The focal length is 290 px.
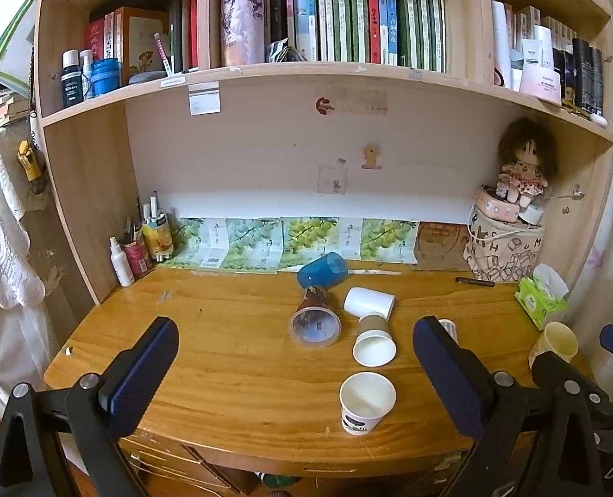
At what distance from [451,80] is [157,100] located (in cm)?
66.3

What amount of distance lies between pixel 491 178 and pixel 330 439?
71.7 cm

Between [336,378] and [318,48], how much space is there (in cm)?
56.1

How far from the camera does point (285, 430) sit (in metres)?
0.356

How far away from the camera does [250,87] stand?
0.573 meters

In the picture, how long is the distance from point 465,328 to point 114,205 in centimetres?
87.9

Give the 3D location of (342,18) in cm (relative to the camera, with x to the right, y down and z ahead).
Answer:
(6.7, -39.1, 36.6)

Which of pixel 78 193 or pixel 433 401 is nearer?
pixel 433 401

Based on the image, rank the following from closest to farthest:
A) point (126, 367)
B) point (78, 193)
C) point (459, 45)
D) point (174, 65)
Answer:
point (126, 367) → point (459, 45) → point (174, 65) → point (78, 193)

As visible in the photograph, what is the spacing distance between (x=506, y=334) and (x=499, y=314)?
0.066 metres

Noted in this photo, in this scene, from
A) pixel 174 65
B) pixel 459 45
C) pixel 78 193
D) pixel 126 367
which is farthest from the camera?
pixel 78 193

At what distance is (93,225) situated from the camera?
53.2cm

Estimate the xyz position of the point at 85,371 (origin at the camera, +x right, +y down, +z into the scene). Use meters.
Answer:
(-0.426, 0.247, 0.394)

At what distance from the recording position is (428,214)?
0.708 metres

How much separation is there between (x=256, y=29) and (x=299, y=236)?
0.536 meters

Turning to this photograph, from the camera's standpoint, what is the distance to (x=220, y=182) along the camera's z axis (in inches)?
27.51

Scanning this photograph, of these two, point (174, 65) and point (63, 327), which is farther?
point (63, 327)

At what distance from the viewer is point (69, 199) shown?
447mm

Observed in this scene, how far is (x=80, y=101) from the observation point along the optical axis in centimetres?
38.3

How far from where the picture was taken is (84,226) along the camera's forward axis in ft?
1.641

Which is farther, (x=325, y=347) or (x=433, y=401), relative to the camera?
(x=325, y=347)

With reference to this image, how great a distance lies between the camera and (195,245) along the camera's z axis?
800mm

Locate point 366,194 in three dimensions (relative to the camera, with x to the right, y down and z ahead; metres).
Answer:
(0.152, -0.134, 0.694)
